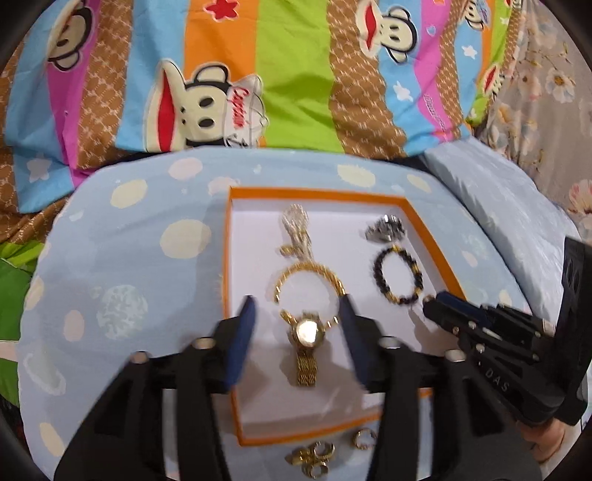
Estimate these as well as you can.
The distance from the camera to the spot at pixel (157, 149) is 301 mm.
Between the spot at pixel (229, 302) and the orange-rimmed white box located at (314, 194), the one lying at greater depth is the orange-rimmed white box located at (314, 194).
Along the camera's viewing axis, the blue spotted cushion located at (121, 259) is 163 mm out.
From the viewpoint of this photo, the striped monkey-print blanket located at (258, 74) is 315 mm away.
